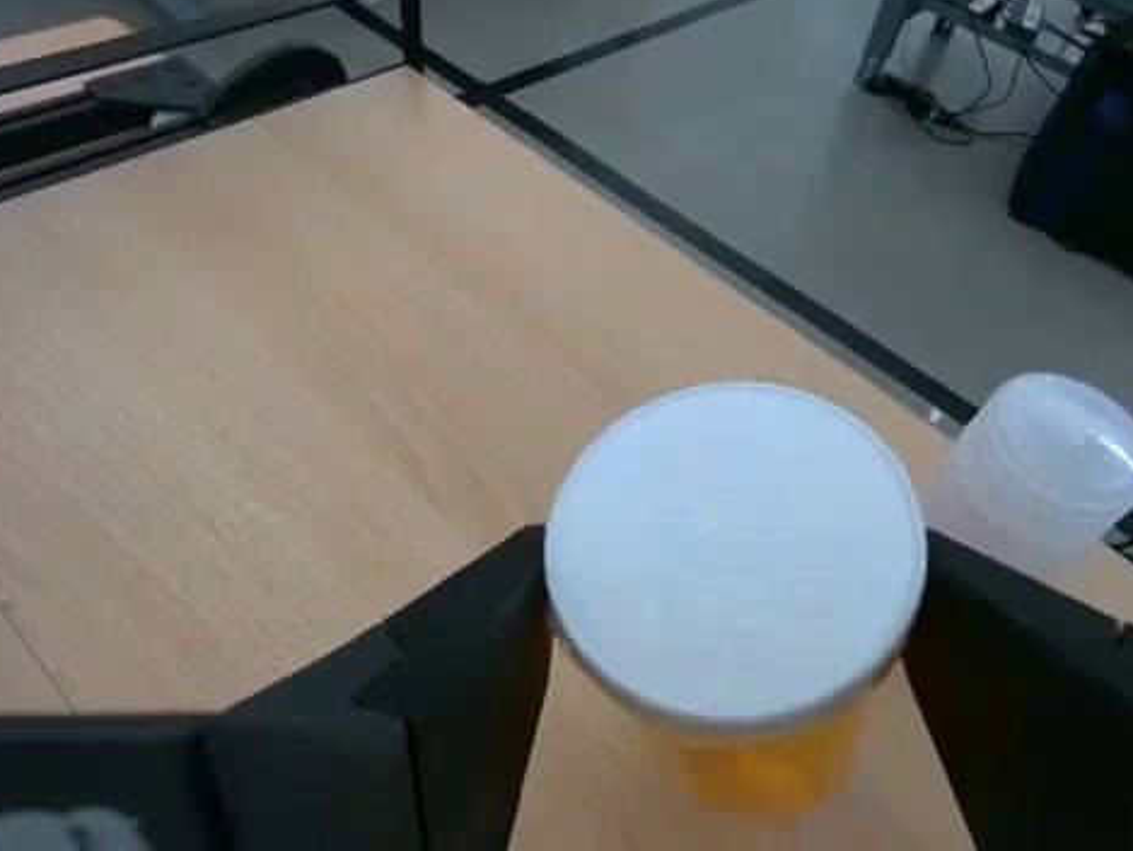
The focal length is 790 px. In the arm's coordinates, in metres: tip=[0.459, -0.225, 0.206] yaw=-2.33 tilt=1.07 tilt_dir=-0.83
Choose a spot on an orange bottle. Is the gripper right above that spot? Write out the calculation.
Orange bottle: at (742, 615)
Going straight down, the gripper lands at: (722, 554)
Offset right in the image: about -0.002 m
Offset up in the image: about -0.017 m
Image right, in the arm's axes = (cos(yaw), sin(yaw)) = (cos(-2.33), sin(-2.33)) = (-0.688, -0.725)
Image up, in the arm's axes = (-sin(yaw), cos(yaw)) = (0.725, -0.688)
Move = offset right * image right + offset up * image up = -0.002 * (-0.688, -0.725) + (-0.017) * (0.725, -0.688) = (-0.011, 0.013) m
New position = tip + move = (0.459, -0.225) + (-0.011, 0.013) = (0.448, -0.212) m
Distance to move = sqrt((-0.011)^2 + 0.013^2) = 0.017 m
Lined up (within 0.02 m)? 0.017 < 0.02, so yes
